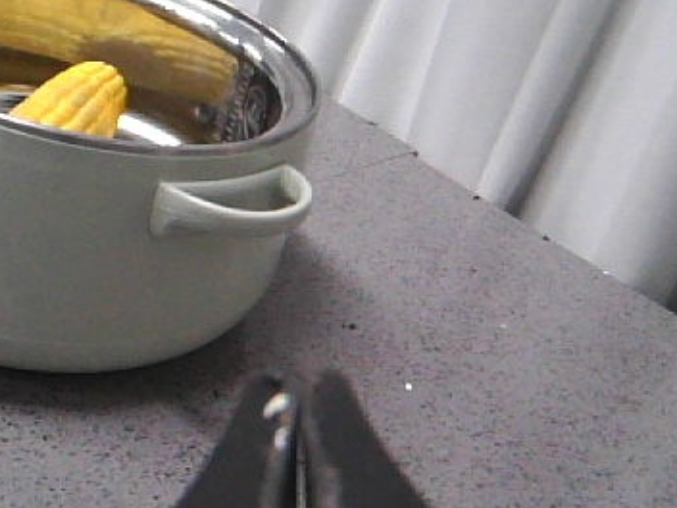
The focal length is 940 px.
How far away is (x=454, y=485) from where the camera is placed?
47.0 cm

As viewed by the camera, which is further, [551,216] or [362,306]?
[551,216]

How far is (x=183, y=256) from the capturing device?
40.0 cm

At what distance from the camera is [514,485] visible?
484 mm

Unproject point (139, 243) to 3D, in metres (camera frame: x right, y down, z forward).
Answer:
(-0.082, -0.004, 0.384)

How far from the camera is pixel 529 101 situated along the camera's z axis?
28.01 inches

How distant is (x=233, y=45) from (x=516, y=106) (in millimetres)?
280

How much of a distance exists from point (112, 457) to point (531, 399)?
25.1cm

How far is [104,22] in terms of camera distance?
532 mm

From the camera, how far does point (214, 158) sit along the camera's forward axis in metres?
0.383

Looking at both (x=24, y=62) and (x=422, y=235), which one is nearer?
(x=24, y=62)

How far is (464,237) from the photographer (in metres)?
0.693

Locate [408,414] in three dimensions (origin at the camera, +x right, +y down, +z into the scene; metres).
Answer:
(0.037, 0.084, 0.504)

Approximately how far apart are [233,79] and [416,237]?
8.08 inches

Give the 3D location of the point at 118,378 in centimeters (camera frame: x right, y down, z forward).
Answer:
(-10.5, 5.9, 45.3)

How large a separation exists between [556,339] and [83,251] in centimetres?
34.4

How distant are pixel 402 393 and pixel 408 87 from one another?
33.7 centimetres

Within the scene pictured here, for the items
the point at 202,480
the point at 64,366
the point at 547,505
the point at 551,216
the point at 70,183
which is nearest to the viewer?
the point at 202,480

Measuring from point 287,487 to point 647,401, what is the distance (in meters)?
0.542

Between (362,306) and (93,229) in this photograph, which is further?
(362,306)

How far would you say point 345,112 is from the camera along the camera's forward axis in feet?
2.682

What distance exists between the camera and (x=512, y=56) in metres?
0.715

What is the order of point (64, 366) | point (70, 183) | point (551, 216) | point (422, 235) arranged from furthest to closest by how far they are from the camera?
point (551, 216)
point (422, 235)
point (64, 366)
point (70, 183)
